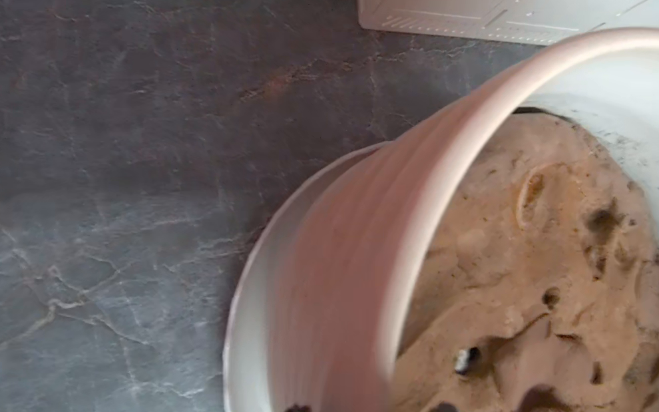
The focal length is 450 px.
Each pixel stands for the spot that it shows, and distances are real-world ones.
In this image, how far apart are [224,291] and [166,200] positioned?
0.179ft

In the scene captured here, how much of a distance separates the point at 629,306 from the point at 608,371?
0.89 inches

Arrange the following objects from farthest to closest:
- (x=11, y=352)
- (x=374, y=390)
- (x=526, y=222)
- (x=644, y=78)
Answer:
(x=11, y=352)
(x=526, y=222)
(x=644, y=78)
(x=374, y=390)

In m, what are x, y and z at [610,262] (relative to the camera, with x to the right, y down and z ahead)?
(0.097, 0.018, 0.147)

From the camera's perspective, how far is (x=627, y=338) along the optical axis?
5.82 inches

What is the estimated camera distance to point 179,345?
0.24 m

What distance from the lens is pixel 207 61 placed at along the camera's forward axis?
0.837ft

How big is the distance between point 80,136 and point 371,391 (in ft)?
0.71

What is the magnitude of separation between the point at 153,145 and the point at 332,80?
10.7 centimetres

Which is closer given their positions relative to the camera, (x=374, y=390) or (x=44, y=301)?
(x=374, y=390)

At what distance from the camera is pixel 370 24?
0.897 ft

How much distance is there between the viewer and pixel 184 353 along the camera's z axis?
24.3 centimetres

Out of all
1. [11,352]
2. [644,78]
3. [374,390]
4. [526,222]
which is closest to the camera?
[374,390]

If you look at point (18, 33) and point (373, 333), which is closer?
point (373, 333)

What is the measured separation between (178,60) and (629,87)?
21.8cm

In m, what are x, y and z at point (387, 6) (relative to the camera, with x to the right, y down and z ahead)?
(0.035, -0.109, 0.254)

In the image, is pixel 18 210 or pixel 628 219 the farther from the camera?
pixel 18 210

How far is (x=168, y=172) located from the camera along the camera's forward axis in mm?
247

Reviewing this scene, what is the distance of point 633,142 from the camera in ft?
0.48

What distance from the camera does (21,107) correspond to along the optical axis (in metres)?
0.23

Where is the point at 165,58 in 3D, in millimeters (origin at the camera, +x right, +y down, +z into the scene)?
(-88, -76, 250)

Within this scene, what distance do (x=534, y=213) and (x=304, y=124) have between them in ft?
0.52

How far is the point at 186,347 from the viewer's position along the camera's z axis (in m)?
0.24
